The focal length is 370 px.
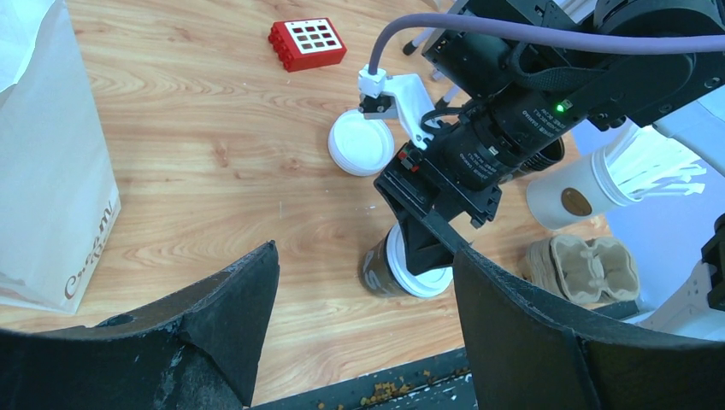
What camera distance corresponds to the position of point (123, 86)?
0.425 m

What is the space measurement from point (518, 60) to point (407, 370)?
1.292 feet

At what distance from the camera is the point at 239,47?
1.703ft

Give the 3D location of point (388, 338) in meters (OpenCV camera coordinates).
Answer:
(0.024, 0.165, 0.468)

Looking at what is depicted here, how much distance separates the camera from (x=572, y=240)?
576 millimetres

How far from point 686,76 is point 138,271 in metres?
0.452

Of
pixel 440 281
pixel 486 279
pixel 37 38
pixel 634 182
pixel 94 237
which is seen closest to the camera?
pixel 486 279

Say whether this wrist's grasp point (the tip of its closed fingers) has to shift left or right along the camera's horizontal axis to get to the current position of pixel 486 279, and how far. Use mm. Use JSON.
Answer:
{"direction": "right", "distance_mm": 36}

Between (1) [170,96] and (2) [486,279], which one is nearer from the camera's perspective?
(2) [486,279]

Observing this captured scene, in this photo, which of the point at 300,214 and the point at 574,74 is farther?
the point at 300,214

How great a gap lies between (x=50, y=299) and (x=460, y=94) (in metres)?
0.676

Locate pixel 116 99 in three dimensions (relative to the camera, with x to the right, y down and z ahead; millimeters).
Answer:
(-288, -124, 416)

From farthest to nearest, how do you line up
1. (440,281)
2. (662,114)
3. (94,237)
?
(440,281)
(94,237)
(662,114)

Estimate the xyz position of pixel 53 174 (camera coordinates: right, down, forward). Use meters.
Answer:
(-0.178, -0.019, 0.206)

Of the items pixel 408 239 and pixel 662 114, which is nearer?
pixel 662 114

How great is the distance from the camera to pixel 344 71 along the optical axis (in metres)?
0.594

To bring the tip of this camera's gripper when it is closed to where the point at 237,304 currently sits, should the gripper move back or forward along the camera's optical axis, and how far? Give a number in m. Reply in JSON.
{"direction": "back", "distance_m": 0.049}

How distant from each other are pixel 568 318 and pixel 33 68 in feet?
0.697

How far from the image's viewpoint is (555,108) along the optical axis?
23.6cm

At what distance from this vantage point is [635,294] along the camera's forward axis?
1.992 feet

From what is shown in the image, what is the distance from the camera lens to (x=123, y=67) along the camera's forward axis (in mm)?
433

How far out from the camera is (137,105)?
425 millimetres

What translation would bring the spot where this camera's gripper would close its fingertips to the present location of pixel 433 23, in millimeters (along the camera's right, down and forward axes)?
(40, -130, 73)

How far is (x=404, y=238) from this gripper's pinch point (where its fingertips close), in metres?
0.193

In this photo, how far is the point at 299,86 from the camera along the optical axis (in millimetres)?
543

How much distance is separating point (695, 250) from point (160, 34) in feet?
3.256

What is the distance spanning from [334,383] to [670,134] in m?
0.389
